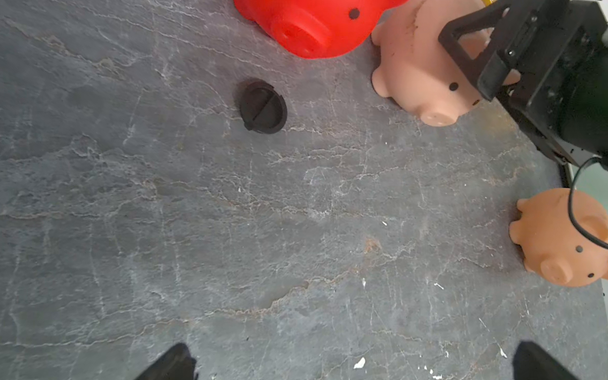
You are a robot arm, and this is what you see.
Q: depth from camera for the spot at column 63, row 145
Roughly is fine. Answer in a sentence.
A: Relative to the camera, the spot at column 63, row 145 sits at a depth of 19cm.
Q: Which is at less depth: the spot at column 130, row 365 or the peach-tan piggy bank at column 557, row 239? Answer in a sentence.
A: Between the spot at column 130, row 365 and the peach-tan piggy bank at column 557, row 239, the lens is nearest to the spot at column 130, row 365.
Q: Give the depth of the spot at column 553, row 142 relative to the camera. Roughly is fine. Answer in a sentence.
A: The range from the camera to the spot at column 553, row 142 is 20cm.
